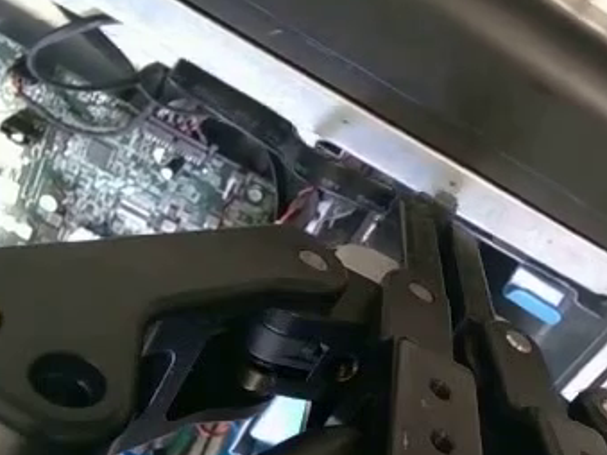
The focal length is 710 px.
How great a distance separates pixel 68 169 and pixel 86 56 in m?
0.055

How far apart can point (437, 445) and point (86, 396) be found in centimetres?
4.0

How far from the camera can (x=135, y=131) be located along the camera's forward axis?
343 mm

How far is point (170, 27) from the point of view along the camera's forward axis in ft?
0.523

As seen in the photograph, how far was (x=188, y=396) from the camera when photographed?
0.344 ft

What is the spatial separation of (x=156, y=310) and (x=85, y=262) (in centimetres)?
1.0

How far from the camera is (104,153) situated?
13.78 inches

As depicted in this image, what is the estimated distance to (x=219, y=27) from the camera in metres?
0.157

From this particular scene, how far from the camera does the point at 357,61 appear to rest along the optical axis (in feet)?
0.502

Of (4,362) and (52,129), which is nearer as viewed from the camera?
(4,362)

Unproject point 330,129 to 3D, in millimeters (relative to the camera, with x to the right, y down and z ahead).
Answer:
(6, -22, 162)

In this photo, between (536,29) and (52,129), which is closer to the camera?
(536,29)

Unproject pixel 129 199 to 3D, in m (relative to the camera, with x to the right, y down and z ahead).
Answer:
(-0.083, -0.013, 0.361)

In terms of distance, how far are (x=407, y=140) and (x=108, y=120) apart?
0.712 ft

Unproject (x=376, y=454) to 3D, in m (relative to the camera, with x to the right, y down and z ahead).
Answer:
(0.009, 0.026, 0.081)

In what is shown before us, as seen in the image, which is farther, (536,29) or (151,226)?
(151,226)

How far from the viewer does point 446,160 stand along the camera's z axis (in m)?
0.160

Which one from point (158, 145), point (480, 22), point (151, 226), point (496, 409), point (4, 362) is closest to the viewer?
point (4, 362)

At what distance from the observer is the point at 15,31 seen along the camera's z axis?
342 millimetres

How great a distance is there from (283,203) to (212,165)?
0.038 m

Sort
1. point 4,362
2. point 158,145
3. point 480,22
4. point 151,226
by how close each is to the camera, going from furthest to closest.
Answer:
point 151,226 > point 158,145 > point 480,22 > point 4,362

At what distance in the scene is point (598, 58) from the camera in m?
0.149

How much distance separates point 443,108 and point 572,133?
29mm
